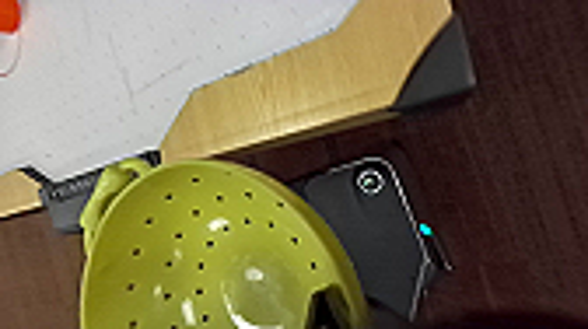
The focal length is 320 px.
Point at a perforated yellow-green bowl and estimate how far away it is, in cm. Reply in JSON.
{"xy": [215, 253], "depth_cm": 16.9}
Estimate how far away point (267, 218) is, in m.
0.159
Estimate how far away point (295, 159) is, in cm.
111.8
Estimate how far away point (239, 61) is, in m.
0.306
